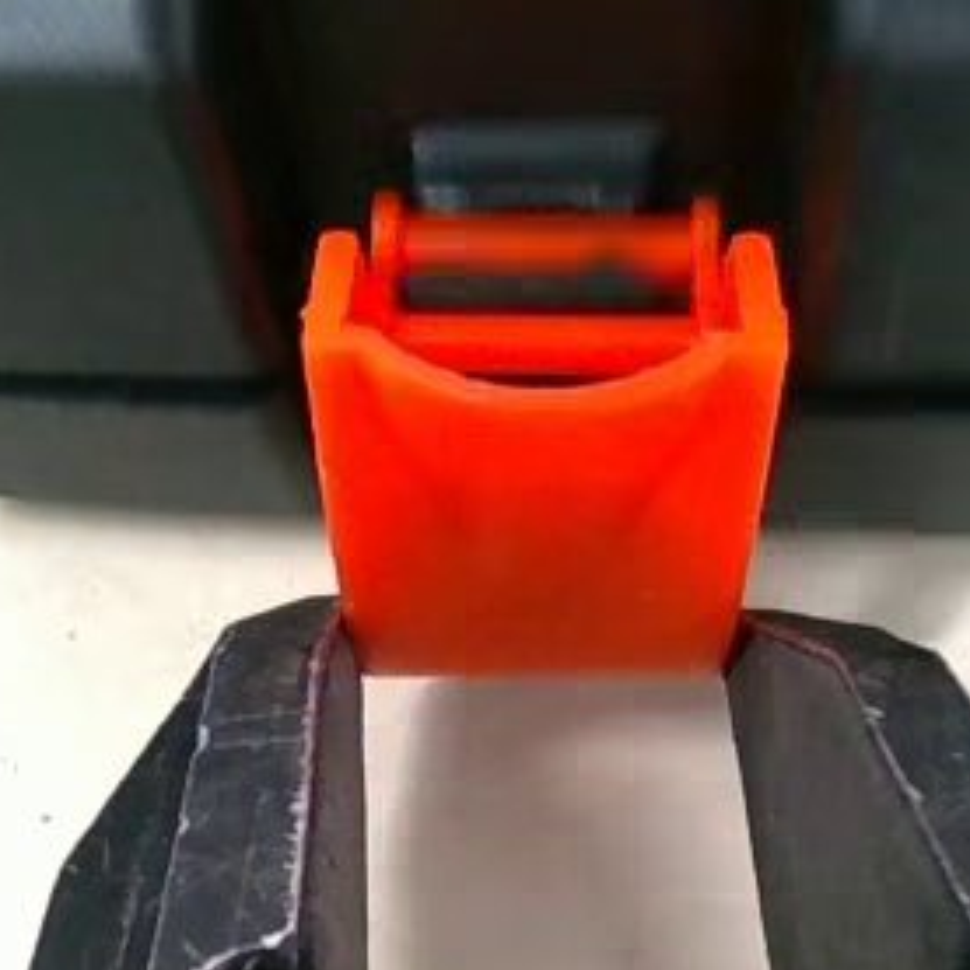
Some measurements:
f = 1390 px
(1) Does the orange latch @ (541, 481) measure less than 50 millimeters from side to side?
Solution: yes
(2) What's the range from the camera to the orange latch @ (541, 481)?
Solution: I'd say 0.081 meters.
